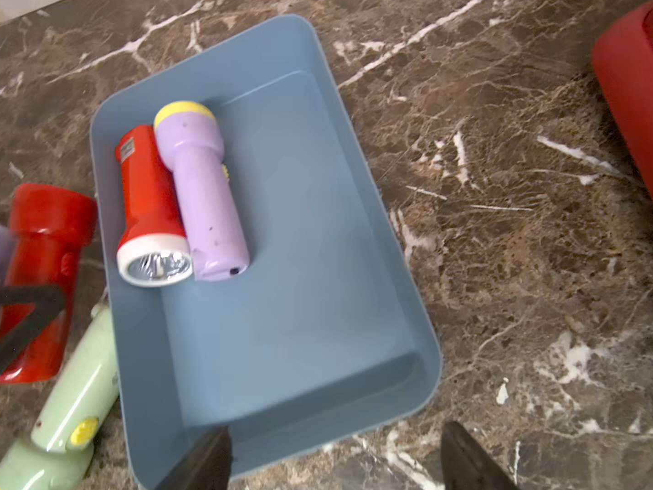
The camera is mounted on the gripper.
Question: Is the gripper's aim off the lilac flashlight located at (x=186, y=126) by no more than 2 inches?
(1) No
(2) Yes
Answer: 1

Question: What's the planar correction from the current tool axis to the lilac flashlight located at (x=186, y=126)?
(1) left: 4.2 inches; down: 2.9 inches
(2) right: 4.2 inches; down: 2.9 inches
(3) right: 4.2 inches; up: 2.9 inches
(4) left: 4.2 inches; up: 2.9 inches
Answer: 4

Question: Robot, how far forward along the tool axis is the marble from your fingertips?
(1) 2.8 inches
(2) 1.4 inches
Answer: 1

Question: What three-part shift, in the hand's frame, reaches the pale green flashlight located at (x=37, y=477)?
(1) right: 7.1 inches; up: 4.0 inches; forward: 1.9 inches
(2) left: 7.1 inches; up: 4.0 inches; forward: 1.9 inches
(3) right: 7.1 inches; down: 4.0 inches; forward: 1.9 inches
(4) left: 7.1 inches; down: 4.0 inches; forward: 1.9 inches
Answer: 4

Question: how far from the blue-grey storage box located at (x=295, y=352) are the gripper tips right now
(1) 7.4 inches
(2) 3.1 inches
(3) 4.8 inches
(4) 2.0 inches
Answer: 3

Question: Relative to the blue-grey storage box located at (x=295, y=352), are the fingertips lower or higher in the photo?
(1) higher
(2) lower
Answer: 2

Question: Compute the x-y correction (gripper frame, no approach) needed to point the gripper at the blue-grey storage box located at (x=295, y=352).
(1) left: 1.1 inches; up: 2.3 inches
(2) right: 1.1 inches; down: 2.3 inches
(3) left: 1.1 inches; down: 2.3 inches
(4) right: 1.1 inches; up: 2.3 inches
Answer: 3

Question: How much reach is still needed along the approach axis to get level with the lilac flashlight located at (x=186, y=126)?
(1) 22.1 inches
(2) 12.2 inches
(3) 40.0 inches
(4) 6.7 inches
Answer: 4

